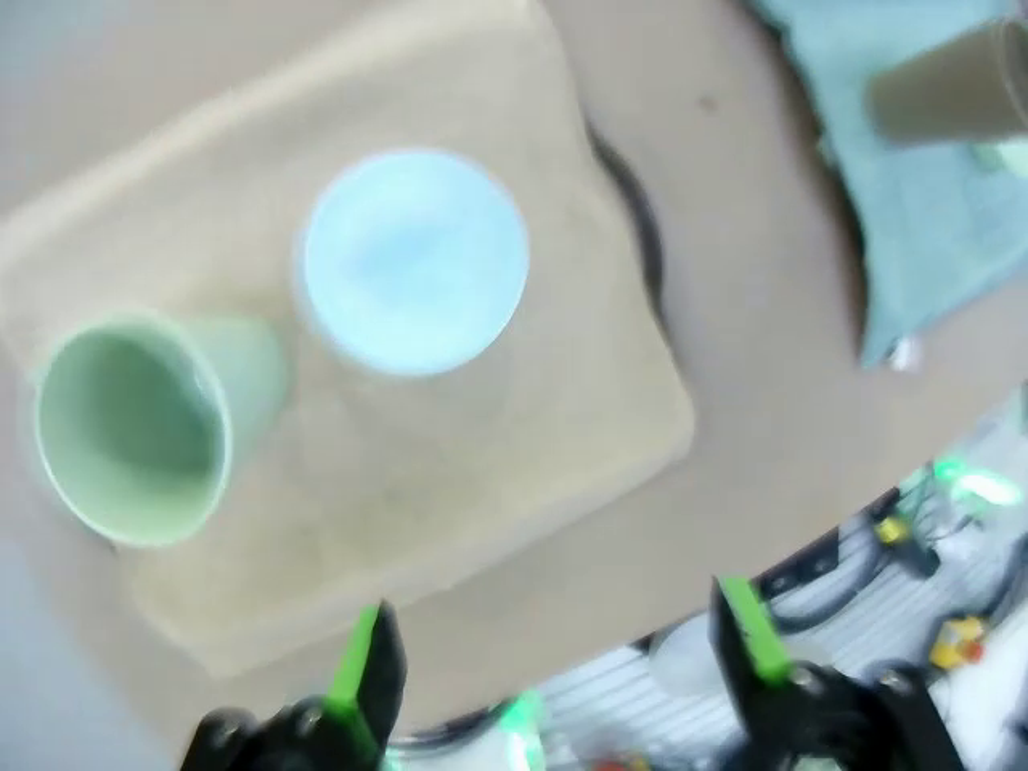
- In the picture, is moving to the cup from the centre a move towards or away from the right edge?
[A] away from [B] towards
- [A] away from
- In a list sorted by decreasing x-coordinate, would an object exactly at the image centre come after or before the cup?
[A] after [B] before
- [B] before
